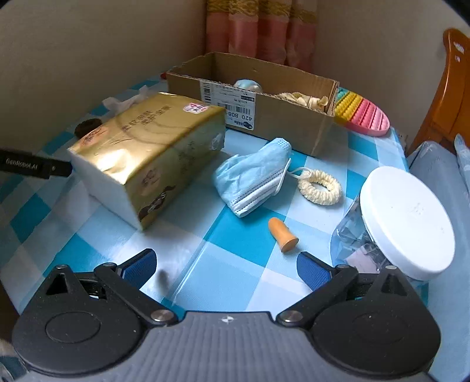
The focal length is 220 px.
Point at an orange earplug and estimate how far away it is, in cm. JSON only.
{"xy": [282, 235], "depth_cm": 16.7}
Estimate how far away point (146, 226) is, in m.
0.175
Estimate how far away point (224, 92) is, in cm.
24.1
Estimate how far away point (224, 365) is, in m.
0.039
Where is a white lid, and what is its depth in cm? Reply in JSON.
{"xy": [406, 220], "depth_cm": 11.0}
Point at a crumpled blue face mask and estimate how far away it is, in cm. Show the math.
Location: (252, 179)
Endpoints: (245, 155), (273, 196)
Apparent size = √((273 - 245)² + (196 - 155)²) = 50 px
Real size ≈ 4.4 cm
Depth = focal length · real size / apparent size = 220 · 4.4 / 50 = 19.4 cm
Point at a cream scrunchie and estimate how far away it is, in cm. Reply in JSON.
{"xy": [320, 188], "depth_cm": 21.7}
